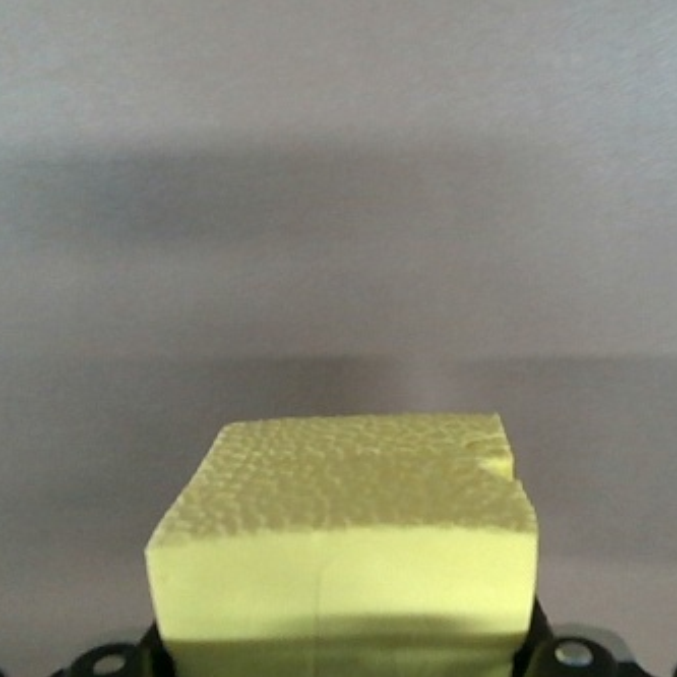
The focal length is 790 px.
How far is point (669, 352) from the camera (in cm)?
23.6
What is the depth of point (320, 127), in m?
0.232
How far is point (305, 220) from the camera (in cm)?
23.7
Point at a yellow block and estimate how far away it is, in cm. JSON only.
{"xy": [342, 562], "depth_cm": 11.4}
